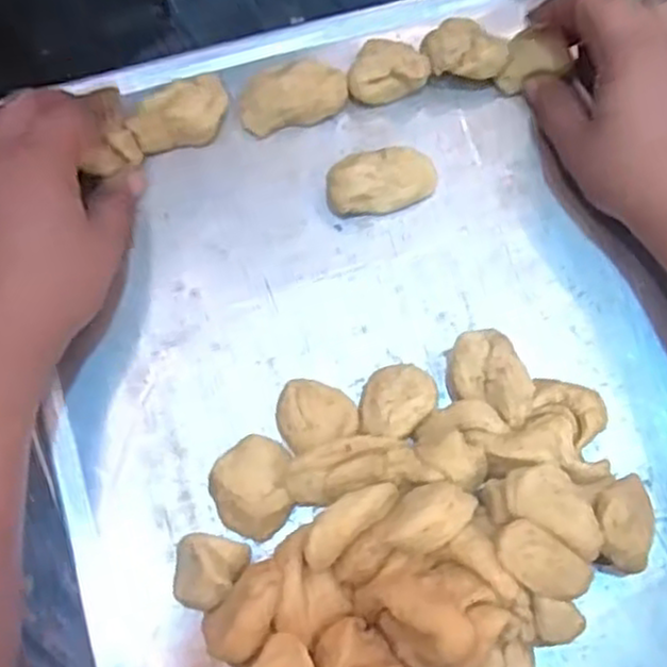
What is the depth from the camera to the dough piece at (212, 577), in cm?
34.4
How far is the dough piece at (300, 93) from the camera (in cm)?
39.9
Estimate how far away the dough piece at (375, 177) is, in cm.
39.1
